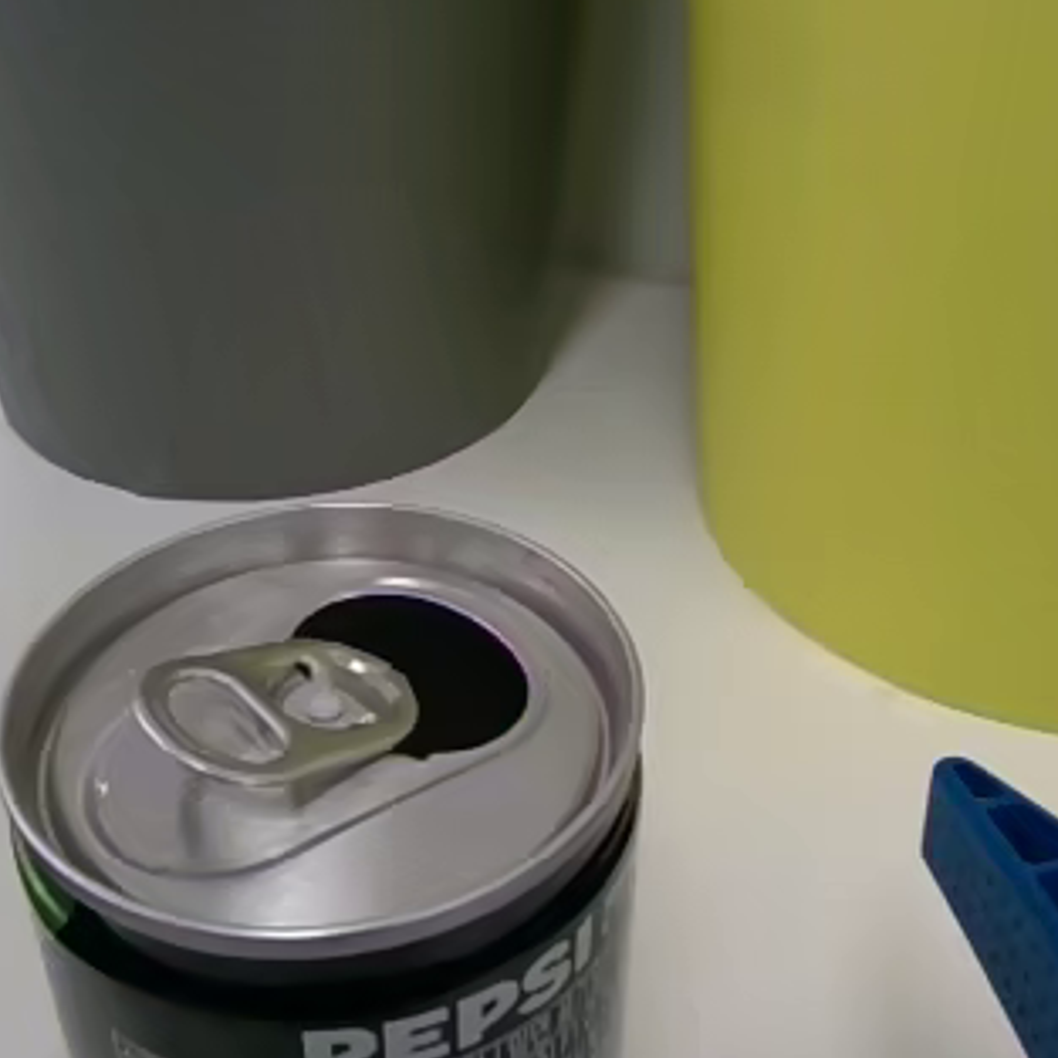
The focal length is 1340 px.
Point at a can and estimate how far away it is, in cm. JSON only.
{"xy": [329, 904], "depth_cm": 9.1}
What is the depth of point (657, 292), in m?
0.429
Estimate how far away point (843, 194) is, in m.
0.222
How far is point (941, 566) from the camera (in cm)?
24.2
